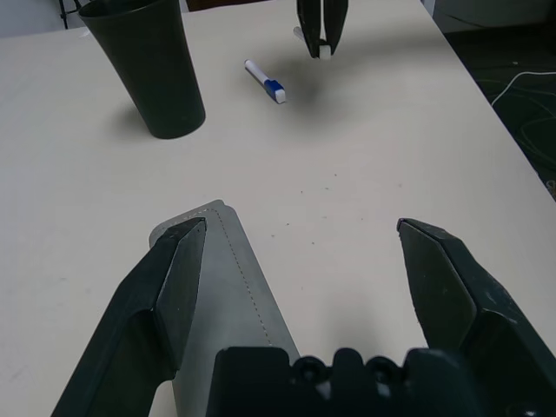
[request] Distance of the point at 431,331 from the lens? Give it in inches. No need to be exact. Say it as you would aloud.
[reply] four inches
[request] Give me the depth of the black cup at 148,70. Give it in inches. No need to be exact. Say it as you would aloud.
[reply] eleven inches
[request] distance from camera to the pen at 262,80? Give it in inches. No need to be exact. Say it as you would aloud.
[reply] fifteen inches
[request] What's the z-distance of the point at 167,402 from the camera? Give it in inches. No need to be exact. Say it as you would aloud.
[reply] seven inches
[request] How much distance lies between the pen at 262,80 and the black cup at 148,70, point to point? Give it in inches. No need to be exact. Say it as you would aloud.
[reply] six inches
